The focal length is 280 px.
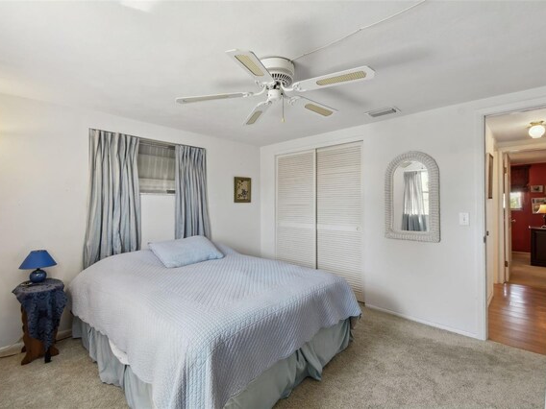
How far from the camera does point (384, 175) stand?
3321 mm

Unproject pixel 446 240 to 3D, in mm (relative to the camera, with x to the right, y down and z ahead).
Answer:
(1777, 368, 2864)

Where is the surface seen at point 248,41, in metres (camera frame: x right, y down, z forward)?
(-0.14, -0.96, 1.68)

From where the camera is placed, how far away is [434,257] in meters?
2.95

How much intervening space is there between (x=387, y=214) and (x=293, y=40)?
7.50 ft

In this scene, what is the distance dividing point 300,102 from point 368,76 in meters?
1.25

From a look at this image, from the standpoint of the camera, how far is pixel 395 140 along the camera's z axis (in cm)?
322

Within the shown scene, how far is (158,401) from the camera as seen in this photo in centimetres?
140

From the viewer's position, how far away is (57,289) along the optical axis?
94.5 inches

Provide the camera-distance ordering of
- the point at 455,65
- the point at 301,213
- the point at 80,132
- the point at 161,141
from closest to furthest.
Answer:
the point at 455,65 < the point at 80,132 < the point at 161,141 < the point at 301,213

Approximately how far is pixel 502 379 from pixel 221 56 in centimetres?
302

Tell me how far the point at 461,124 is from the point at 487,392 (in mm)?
2267

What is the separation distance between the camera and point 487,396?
1.87 meters

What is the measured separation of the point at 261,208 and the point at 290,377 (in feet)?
10.2

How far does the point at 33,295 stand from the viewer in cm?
228

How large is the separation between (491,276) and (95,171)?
4994mm

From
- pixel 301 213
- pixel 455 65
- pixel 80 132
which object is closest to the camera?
pixel 455 65

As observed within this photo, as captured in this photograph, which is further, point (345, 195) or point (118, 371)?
point (345, 195)

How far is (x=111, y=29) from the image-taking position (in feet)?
5.25

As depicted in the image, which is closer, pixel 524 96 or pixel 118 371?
pixel 118 371

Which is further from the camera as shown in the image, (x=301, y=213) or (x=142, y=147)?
(x=301, y=213)

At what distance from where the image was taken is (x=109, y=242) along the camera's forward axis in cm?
305

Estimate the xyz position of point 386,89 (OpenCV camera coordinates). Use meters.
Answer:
(0.97, -0.98, 2.40)
